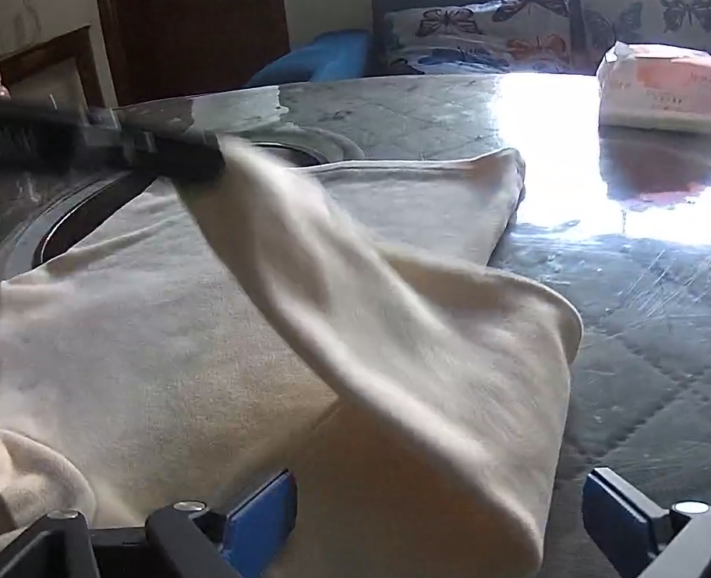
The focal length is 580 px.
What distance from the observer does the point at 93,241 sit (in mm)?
377

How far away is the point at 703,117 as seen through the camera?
40.4cm

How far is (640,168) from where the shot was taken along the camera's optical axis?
368 mm

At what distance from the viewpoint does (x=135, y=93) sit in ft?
8.058

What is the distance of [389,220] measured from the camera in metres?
0.329

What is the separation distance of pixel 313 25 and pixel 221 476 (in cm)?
215.6

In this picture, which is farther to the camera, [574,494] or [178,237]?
[178,237]

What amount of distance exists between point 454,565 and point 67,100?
2.738m

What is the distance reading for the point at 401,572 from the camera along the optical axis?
0.143 metres

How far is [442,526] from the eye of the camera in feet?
0.459

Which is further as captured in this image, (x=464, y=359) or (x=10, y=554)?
(x=464, y=359)

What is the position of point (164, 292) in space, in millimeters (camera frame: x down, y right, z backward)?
(1, -103, -302)

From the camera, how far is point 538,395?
0.159 metres

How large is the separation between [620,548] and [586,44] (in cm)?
190.4

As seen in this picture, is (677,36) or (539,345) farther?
(677,36)

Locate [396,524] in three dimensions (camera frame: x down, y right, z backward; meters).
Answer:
(0.064, 0.010, -0.148)

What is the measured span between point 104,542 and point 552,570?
11.5 centimetres
